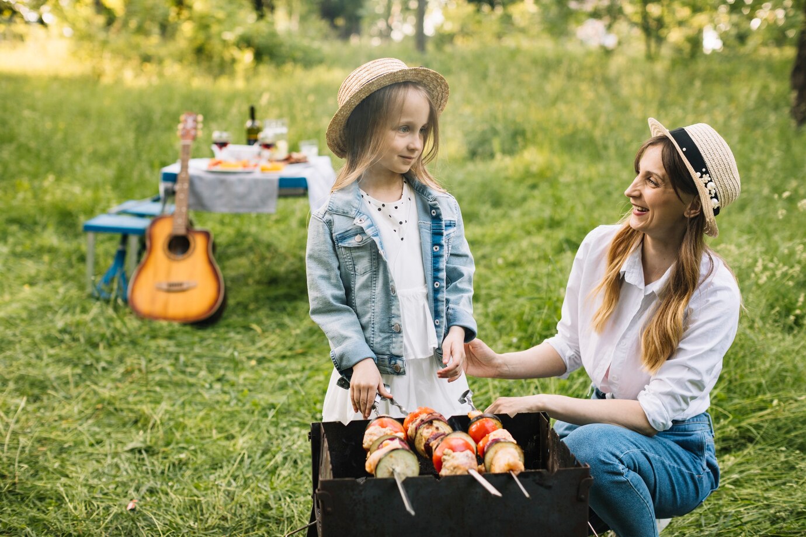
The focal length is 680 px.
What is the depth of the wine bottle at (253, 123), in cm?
600.4
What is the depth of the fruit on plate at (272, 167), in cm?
541.4
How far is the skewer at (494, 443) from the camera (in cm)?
219.4
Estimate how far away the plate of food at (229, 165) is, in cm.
535.2
